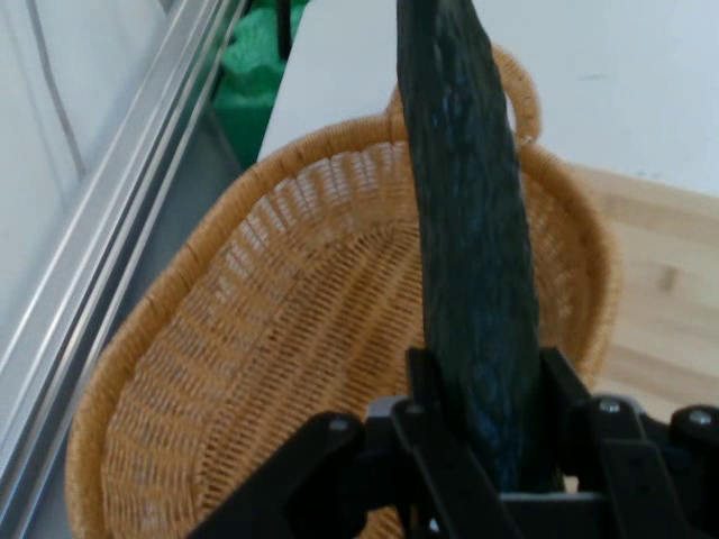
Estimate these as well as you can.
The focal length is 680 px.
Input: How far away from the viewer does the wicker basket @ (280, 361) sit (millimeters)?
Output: about 460 mm
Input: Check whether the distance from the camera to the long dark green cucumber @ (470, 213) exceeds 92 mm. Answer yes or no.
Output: yes
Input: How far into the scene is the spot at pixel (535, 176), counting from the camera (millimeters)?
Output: about 440 mm
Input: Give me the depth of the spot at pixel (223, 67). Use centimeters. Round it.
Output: about 79 cm
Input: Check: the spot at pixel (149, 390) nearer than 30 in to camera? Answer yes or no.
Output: yes
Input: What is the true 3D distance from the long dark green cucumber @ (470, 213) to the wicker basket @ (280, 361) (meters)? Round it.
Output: about 0.32 m
